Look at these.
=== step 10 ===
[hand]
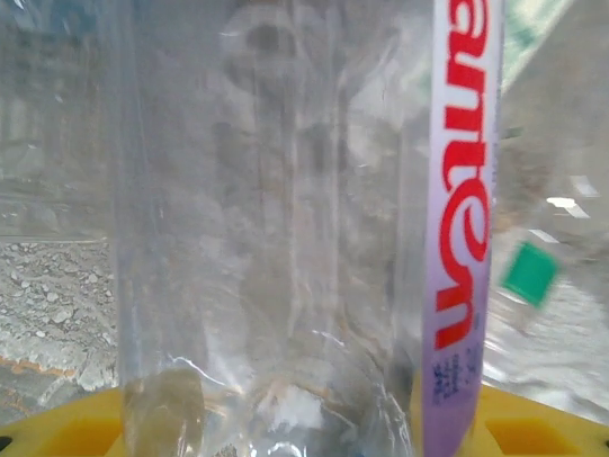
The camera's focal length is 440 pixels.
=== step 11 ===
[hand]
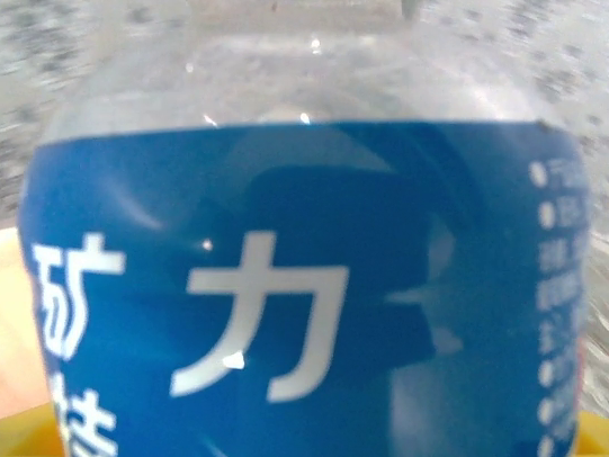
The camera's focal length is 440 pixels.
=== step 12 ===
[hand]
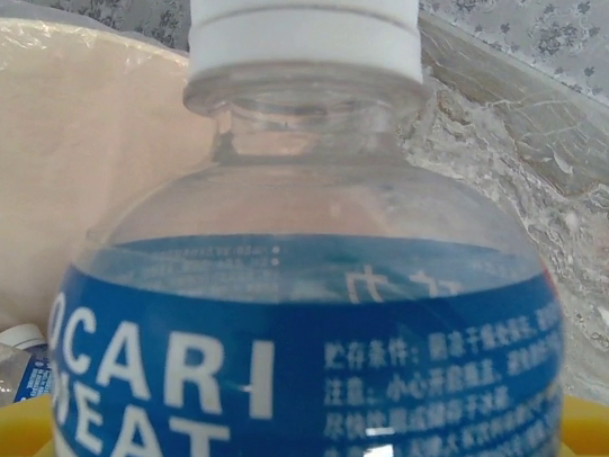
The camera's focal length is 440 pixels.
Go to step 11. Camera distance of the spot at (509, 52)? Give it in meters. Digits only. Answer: 0.517
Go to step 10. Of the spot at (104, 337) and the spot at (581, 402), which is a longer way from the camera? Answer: spot at (581, 402)
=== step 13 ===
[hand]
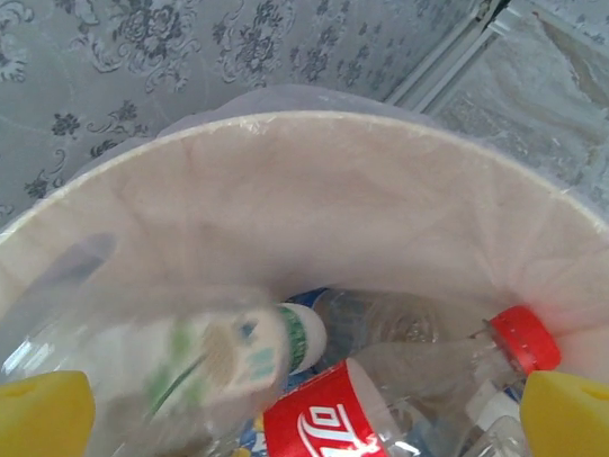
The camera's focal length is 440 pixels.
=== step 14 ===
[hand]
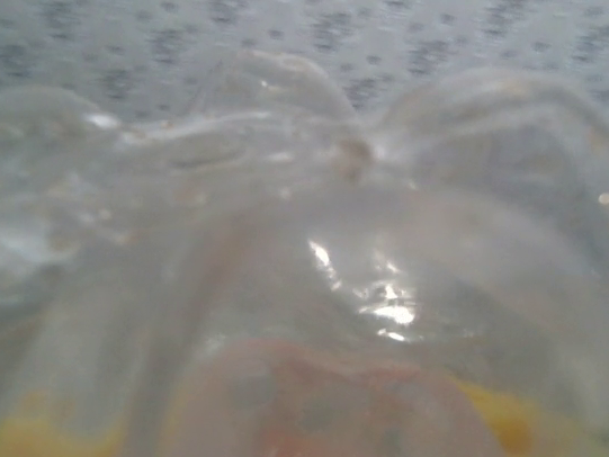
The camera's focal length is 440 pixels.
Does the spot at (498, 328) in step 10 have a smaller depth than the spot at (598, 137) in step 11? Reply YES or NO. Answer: YES
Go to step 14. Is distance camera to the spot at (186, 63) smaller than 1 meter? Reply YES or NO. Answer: YES
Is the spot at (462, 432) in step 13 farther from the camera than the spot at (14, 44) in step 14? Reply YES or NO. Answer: NO
